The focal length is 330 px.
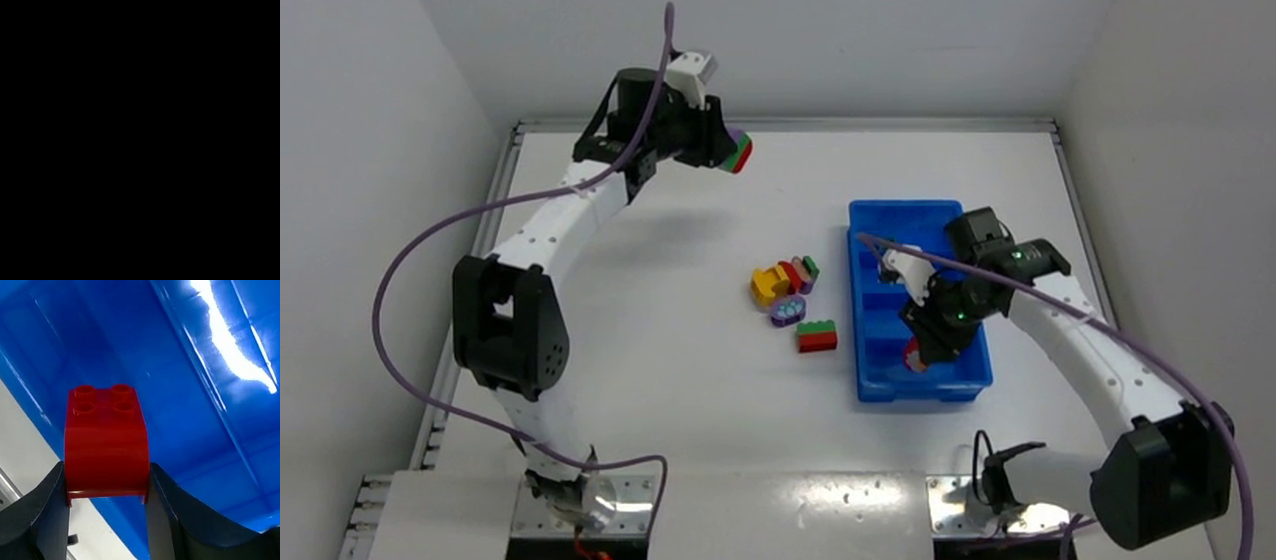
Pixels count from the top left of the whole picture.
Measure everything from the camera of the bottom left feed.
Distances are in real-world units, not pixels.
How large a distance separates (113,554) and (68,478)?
0.792ft

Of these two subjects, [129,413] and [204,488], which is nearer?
[129,413]

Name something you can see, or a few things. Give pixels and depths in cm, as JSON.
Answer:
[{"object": "red lego", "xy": [106, 438], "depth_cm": 12.6}, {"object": "blue tray", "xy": [32, 308], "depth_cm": 22.0}]

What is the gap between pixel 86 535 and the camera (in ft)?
1.068

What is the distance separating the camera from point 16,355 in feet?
0.569

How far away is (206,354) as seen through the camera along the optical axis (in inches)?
9.50

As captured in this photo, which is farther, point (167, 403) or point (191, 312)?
point (167, 403)

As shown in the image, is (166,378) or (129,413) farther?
(166,378)

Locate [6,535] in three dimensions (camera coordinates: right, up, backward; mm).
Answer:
(-29, -25, -69)

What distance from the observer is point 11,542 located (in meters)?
0.060

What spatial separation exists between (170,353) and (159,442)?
0.074m

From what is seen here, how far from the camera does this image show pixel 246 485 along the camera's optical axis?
0.227 metres

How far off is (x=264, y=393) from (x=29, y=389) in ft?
0.557

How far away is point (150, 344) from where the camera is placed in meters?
0.239

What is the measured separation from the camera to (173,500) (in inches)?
3.87

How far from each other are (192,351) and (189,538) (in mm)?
190

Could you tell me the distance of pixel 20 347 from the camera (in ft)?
0.595

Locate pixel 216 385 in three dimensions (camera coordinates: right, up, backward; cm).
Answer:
(5.6, 2.6, -25.1)
